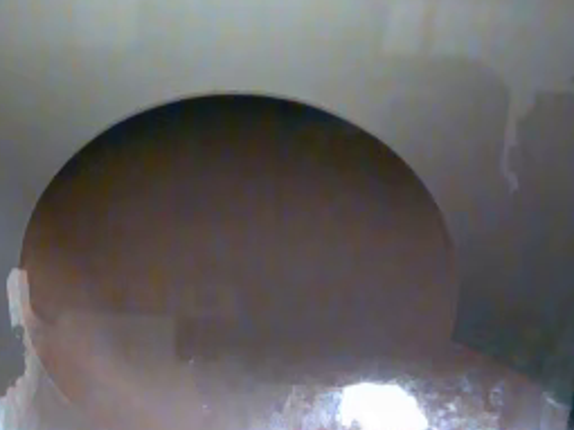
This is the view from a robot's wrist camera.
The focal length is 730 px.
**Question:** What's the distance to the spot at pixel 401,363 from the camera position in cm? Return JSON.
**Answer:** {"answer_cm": 8.7}

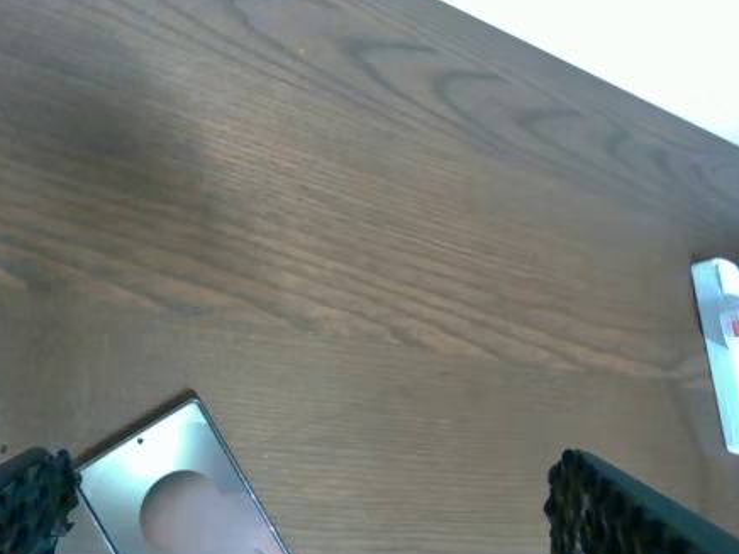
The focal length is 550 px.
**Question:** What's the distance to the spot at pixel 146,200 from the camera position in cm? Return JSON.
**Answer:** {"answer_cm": 33.4}

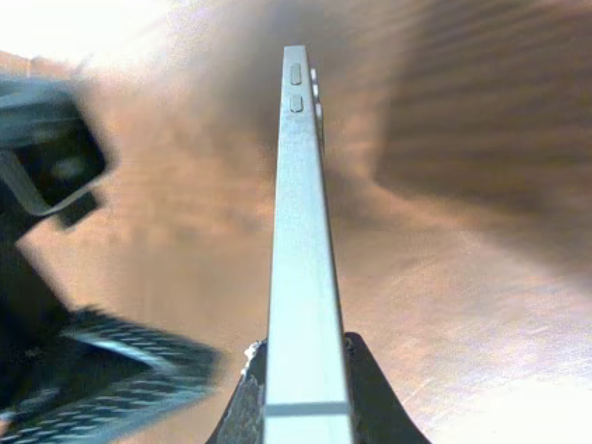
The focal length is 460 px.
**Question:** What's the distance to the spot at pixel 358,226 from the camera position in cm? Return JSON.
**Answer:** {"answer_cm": 23.0}

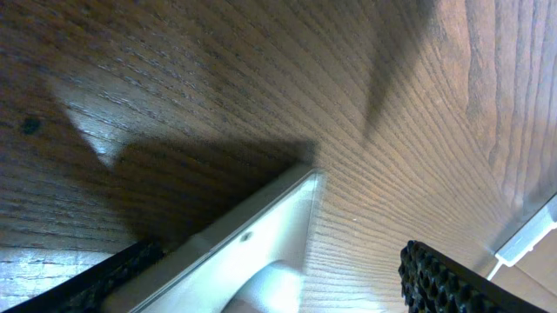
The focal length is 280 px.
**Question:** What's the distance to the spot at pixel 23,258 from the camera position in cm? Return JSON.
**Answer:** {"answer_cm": 7.5}

